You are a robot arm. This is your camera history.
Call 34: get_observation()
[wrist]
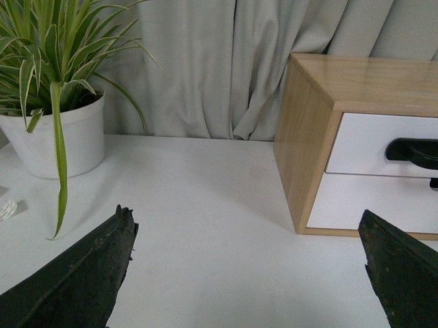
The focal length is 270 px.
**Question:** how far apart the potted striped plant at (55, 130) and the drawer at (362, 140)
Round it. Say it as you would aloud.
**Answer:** Thirty-nine centimetres

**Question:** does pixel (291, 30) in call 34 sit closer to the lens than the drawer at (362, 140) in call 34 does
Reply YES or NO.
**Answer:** NO

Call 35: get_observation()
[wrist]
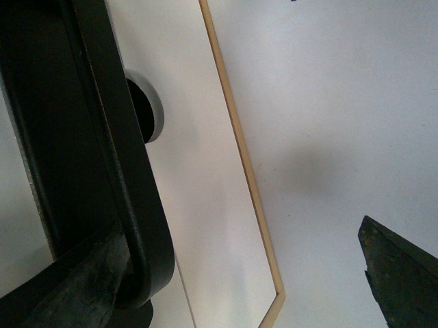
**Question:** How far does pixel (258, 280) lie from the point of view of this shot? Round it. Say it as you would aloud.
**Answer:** Twenty-two centimetres

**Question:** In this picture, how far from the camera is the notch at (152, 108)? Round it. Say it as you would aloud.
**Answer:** Sixteen centimetres

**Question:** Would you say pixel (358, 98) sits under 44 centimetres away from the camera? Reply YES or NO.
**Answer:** YES

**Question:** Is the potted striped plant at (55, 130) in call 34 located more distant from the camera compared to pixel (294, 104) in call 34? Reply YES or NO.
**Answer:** NO

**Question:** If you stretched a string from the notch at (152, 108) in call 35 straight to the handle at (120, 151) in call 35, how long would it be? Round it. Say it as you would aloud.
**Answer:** Eight centimetres

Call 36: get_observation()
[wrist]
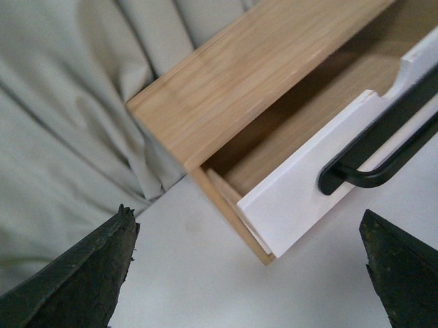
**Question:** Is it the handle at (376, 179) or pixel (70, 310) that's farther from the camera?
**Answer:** The handle at (376, 179)

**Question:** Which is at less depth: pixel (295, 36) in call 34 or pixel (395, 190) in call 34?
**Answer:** Pixel (395, 190) in call 34

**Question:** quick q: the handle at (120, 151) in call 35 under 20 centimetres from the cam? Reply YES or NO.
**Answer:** YES

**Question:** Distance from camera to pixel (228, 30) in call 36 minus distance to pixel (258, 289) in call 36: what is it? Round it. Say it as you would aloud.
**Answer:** Twelve centimetres

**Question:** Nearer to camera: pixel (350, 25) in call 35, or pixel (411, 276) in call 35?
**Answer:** Pixel (411, 276) in call 35

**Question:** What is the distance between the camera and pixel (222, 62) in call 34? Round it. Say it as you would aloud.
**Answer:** Fifty-four centimetres

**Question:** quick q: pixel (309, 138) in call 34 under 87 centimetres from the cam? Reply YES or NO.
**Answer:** YES

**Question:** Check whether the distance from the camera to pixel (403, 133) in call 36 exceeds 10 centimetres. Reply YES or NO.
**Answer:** YES

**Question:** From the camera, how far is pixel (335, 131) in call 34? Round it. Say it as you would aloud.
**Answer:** Thirty-two centimetres

